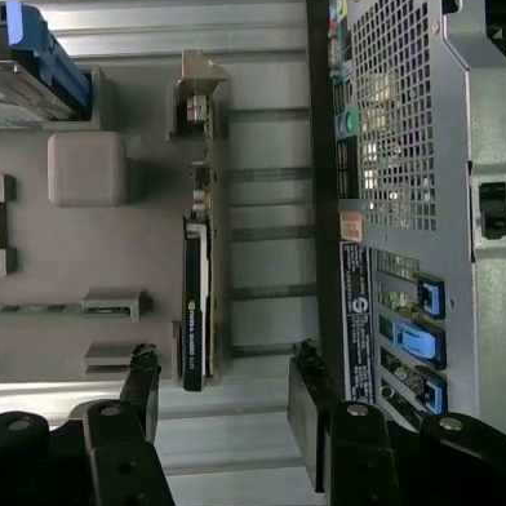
More than 2 in wide: is that true of the grey block @ (87, 160)? Write 1 for yes and 0 for no.
0
How far is the grey block @ (87, 160) from where the picture was taken?
approx. 7.6 in
